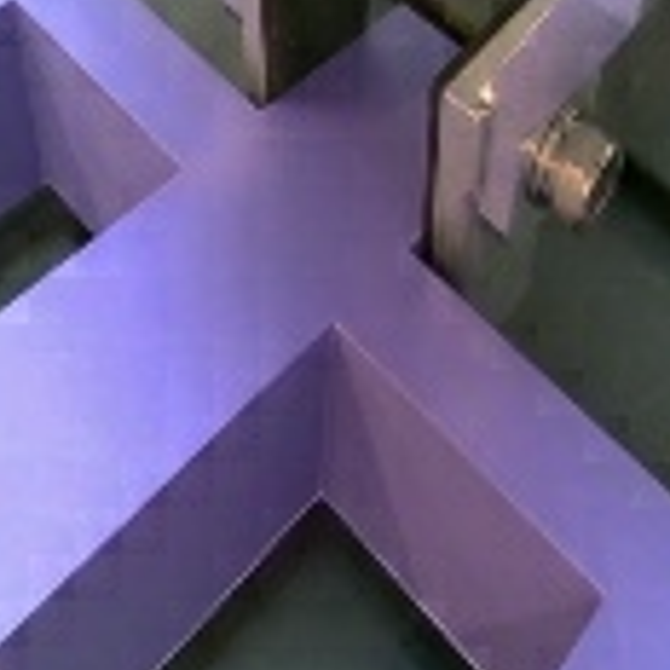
From the viewpoint of this photo, the surface at (649, 37) is 7.4 in away.
From the viewpoint of this photo, the surface at (280, 158) is 5.4 in away.
From the viewpoint of this photo, the surface at (493, 626) is 4.9 in away.
From the viewpoint of this photo, the surface at (401, 360) is 4.7 in away.
From the viewpoint of this photo, the surface at (291, 522) is 5.5 in away.
From the viewpoint of this photo, the surface at (430, 626) is 5.7 in away.
Straight-line distance, the surface at (649, 37) to the surface at (540, 332): 2.1 in.
